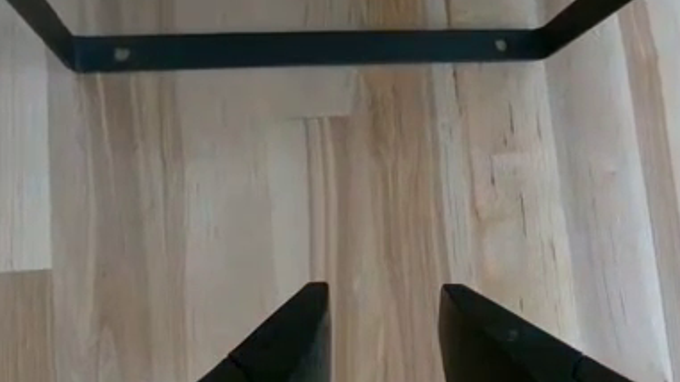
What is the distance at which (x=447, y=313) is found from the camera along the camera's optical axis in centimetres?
9.8

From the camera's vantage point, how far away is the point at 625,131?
27.9 cm

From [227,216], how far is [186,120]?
0.146ft

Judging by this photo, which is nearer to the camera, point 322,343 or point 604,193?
point 322,343

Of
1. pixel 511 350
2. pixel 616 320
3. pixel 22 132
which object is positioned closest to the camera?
pixel 511 350

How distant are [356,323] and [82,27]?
170 millimetres

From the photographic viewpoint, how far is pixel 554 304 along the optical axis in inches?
10.27

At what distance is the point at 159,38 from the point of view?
0.25m

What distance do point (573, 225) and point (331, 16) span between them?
147 millimetres

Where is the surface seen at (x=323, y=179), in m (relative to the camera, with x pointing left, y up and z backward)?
(0.007, 0.005, -0.252)

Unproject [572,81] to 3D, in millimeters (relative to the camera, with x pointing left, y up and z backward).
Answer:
(-111, 53, -279)

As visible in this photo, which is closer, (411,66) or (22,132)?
(22,132)

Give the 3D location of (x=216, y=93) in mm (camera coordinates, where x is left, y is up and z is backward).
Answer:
(53, 42, -250)

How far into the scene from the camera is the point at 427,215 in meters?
0.26

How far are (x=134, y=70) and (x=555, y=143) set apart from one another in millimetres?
192

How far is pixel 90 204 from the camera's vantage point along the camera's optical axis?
235 millimetres

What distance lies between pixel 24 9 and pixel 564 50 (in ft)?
0.76

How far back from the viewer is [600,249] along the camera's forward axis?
268 mm

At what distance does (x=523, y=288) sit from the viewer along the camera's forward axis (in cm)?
26.0

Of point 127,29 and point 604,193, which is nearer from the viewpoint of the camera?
point 127,29

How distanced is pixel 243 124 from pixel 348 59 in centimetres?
5.6

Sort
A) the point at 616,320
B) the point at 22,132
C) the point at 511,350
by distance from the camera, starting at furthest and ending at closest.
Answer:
the point at 616,320 → the point at 22,132 → the point at 511,350

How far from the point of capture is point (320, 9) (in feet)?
0.87
